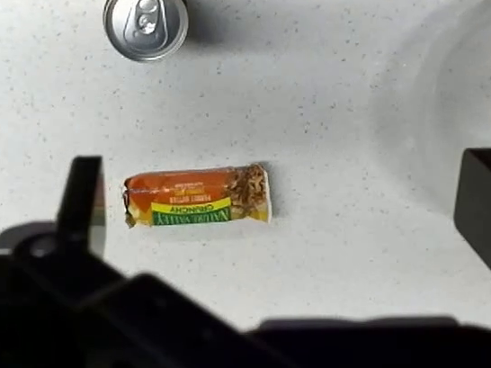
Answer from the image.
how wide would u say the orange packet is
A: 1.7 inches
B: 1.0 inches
A
